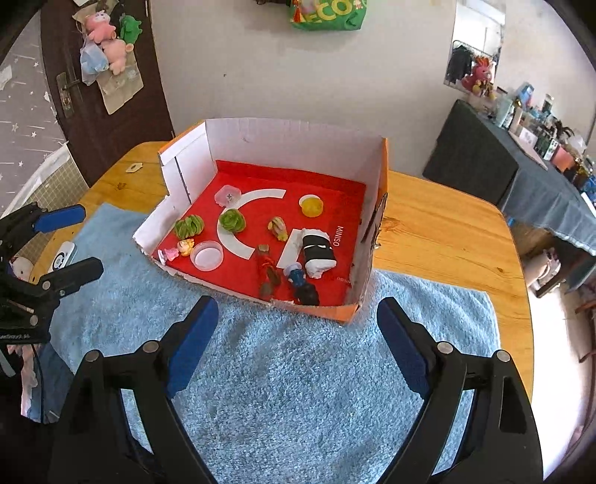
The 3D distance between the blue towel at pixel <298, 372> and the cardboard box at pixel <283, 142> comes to 280 mm.
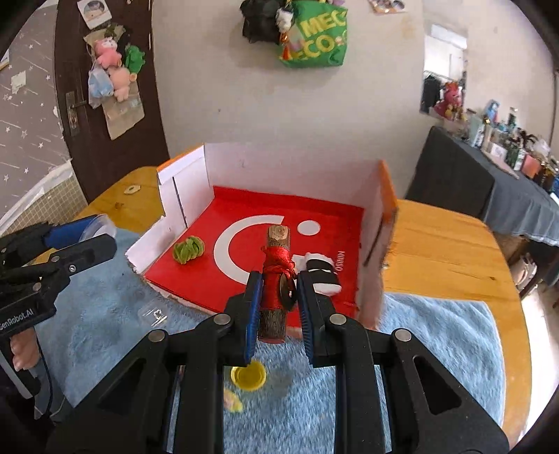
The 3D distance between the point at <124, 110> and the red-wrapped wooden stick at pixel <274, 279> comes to 1387 mm.
